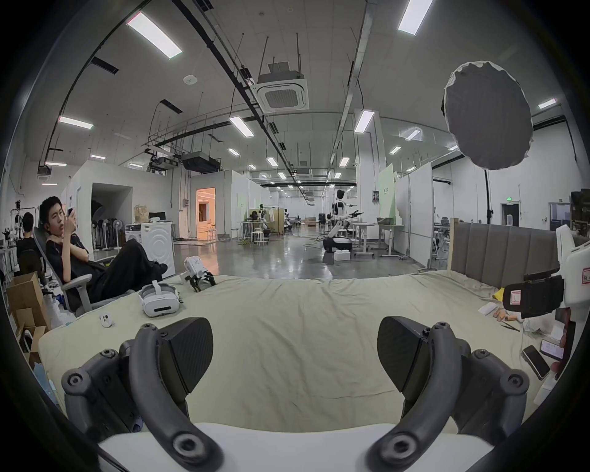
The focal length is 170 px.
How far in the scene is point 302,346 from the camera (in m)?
0.44

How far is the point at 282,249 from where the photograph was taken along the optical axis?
4852 millimetres

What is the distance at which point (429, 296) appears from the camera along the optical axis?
25.59 inches

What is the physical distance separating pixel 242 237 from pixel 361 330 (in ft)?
22.03

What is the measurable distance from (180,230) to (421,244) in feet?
26.02

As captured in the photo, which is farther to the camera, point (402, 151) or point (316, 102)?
point (402, 151)

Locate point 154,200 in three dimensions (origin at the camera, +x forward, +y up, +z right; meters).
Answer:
(5.430, 1.450, -5.685)

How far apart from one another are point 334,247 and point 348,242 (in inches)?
13.96

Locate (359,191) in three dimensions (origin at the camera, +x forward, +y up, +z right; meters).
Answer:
(5.601, 1.529, 2.201)

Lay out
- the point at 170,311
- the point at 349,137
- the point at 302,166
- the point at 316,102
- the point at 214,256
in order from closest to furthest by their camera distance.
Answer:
the point at 170,311, the point at 214,256, the point at 316,102, the point at 349,137, the point at 302,166

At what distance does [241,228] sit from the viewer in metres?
6.87

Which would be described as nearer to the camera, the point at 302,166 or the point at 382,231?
the point at 382,231

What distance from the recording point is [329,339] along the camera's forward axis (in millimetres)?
474

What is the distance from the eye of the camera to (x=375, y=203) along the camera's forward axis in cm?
539.3

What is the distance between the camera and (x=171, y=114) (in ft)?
13.76

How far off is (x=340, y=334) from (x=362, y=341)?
0.08 m

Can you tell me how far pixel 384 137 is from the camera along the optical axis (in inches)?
218.47

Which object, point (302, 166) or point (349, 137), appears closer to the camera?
point (349, 137)

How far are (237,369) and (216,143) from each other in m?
8.04

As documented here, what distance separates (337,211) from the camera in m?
4.03

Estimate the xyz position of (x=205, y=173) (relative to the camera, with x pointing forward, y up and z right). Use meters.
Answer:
(6.717, 2.793, -3.957)

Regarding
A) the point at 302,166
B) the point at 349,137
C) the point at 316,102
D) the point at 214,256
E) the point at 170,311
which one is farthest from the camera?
the point at 302,166

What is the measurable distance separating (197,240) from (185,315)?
684.5cm
